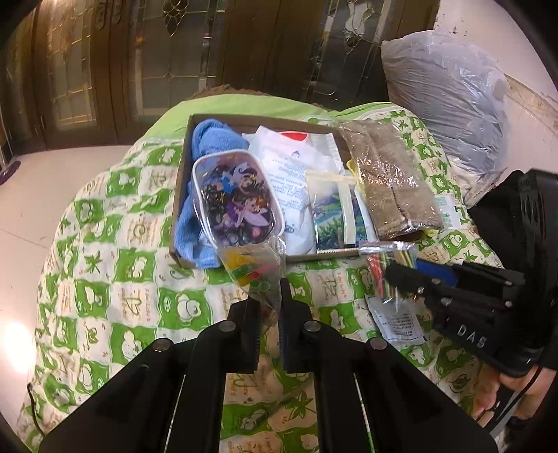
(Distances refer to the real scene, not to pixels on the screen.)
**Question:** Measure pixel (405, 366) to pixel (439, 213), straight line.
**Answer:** 22.1 centimeters

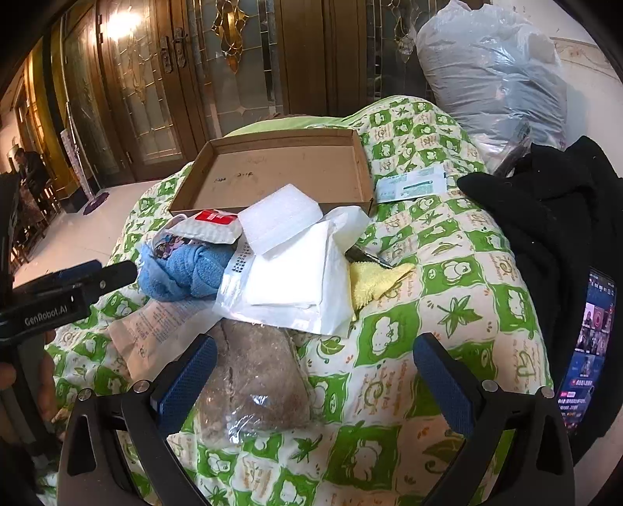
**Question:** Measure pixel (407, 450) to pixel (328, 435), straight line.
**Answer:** 6.0 centimeters

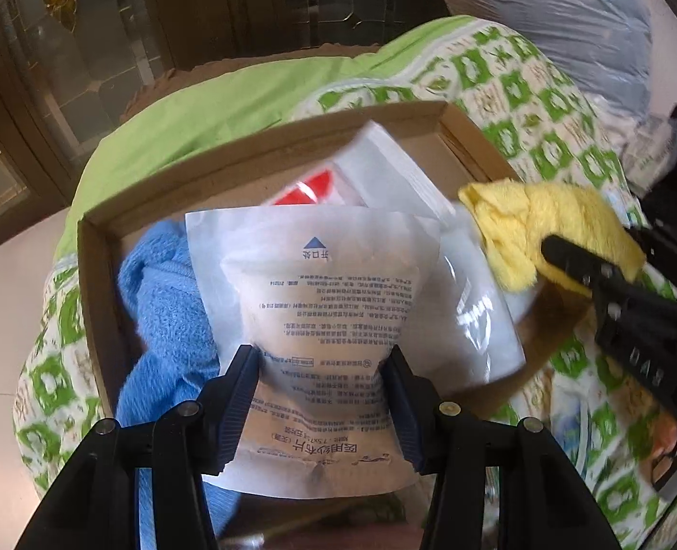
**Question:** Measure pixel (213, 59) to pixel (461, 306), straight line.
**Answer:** 93.1 centimeters

